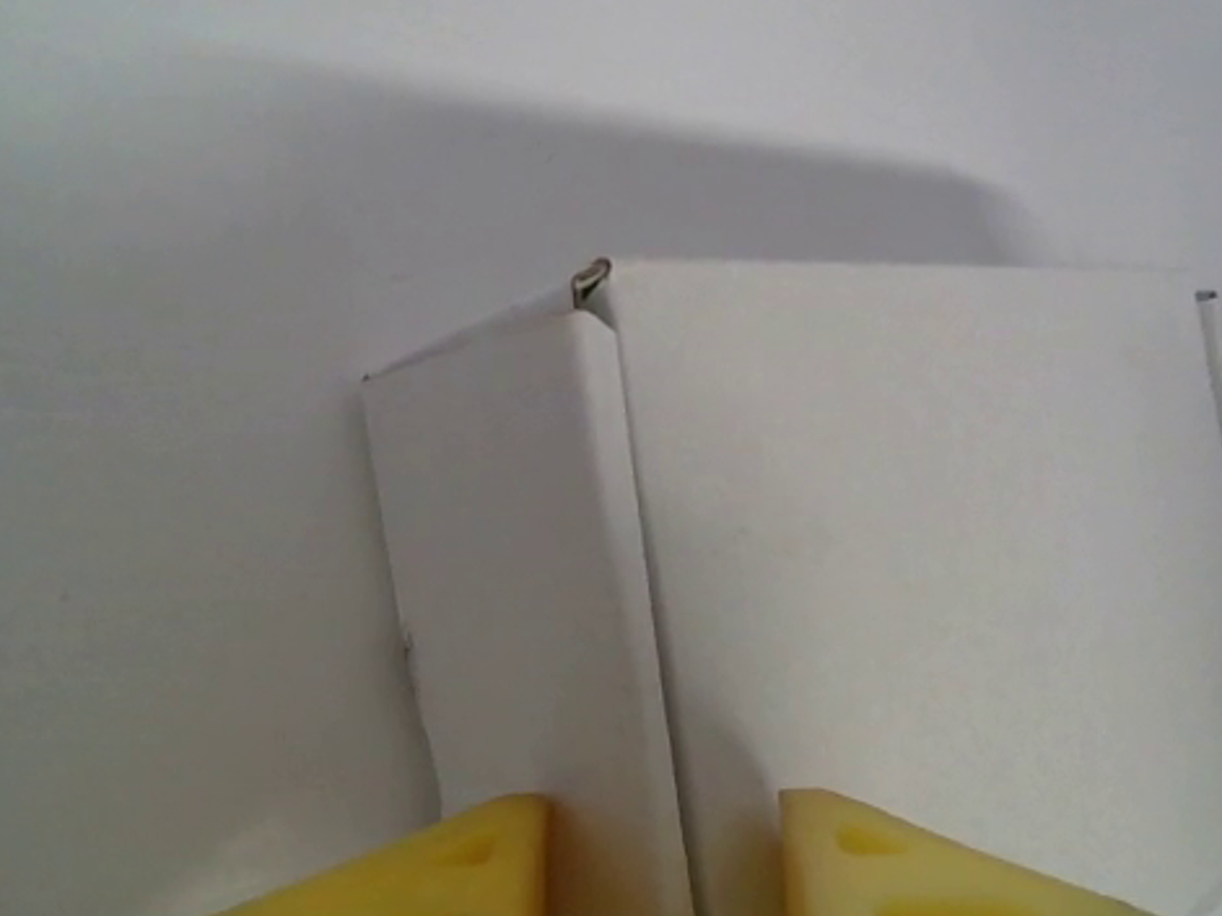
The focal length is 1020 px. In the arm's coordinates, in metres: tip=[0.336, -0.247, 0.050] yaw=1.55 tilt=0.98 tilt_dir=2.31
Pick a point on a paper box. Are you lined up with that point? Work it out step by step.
Paper box: pixel (924, 582)
Where the gripper would land if it went straight down: (650, 852)
Error right in the image ≈ 0.033 m
Error up in the image ≈ 0.026 m
Image right, in the arm's axes = (cos(yaw), sin(yaw)) = (cos(1.55), sin(1.55)) = (0.021, 1.000)
Image up, in the arm's axes = (-sin(yaw), cos(yaw)) = (-1.000, 0.021)
Move = error right × image right + error up × image up = 0.033 × (0.021, 1.000) + 0.026 × (-1.000, 0.021) = (-0.025, 0.034) m
Target = tip + move = (0.336, -0.247) + (-0.025, 0.034) = (0.311, -0.213) m
Distance to move = √((-0.025)² + 0.034²) = 0.042 m
Lined up (within 0.02 m)? 0.042 ≥ 0.02, so no
